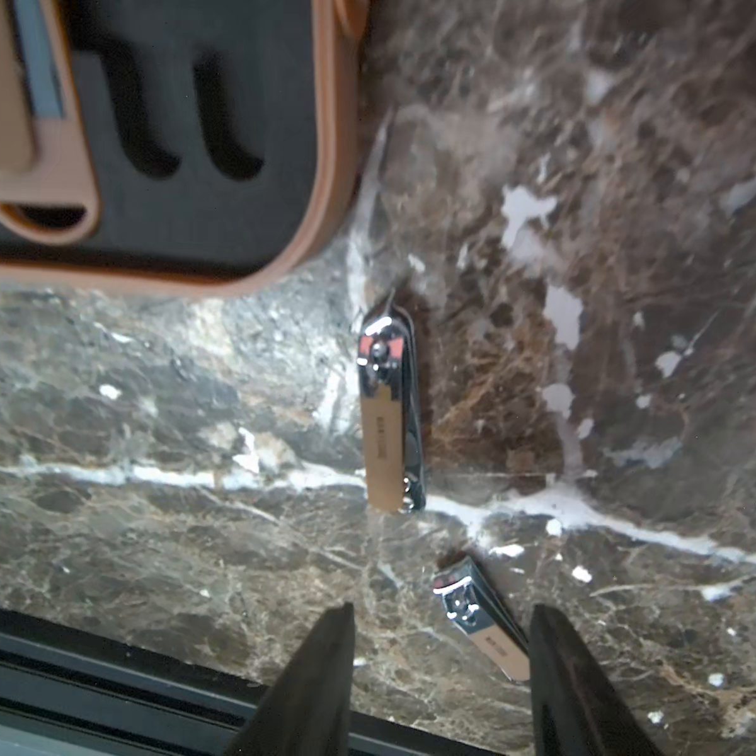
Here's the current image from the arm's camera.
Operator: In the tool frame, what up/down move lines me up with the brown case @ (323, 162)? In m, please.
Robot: up: 0.088m
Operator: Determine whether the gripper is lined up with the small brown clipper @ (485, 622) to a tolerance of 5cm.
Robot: yes
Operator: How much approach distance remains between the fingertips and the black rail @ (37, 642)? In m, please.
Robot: 0.037m
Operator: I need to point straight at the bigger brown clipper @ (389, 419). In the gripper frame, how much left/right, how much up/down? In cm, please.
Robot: left: 1.3cm, then up: 3.4cm
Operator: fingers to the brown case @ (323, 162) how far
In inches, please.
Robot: 3.6in
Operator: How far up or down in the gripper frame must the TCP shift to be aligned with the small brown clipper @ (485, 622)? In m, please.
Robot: down: 0.030m
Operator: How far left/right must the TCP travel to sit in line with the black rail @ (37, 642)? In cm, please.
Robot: left: 15.0cm
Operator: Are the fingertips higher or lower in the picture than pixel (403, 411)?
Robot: lower
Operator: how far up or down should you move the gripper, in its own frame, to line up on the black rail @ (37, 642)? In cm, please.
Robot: down: 6.0cm
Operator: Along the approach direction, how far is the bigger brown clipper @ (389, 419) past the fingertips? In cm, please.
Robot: 2.9cm
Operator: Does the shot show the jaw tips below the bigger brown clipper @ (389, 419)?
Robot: yes
